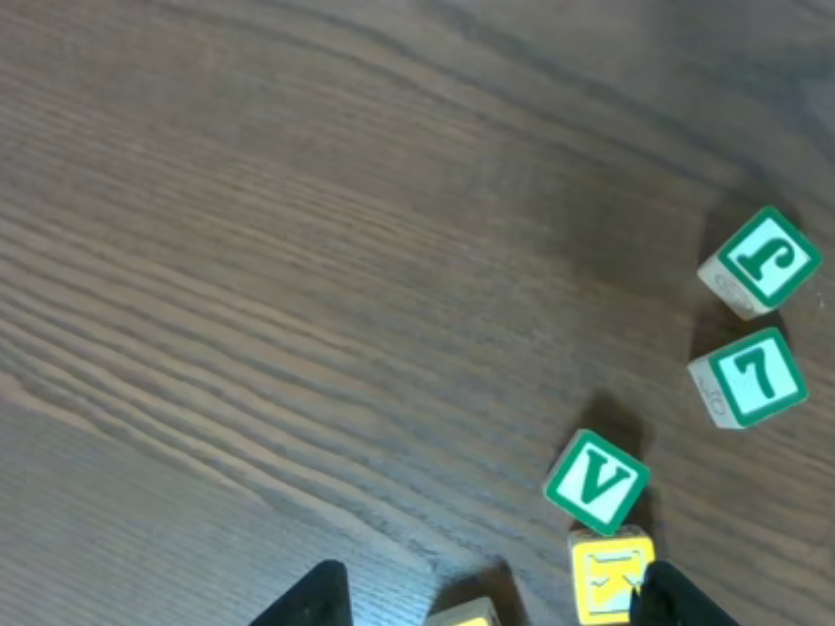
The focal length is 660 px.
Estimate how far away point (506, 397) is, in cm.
28.3
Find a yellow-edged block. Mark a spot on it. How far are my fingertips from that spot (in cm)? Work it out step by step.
Where the fingertips would meet: at (479, 600), depth ≈ 9.5 cm
Yellow-edged block: at (610, 559), depth ≈ 24.5 cm
Ahead = object depth - fingertip depth = 24.5 - 9.5 = 15.0 cm
Right of the fingertips ≈ 4.7 cm
Down from the fingertips ≈ 3.8 cm
Distance = sqrt(ahead^2 + right^2 + down^2) = sqrt(15.0^2 + 4.7^2 + 3.8^2) = 16.2 cm
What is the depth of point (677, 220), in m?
0.28
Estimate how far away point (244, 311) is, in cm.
29.3
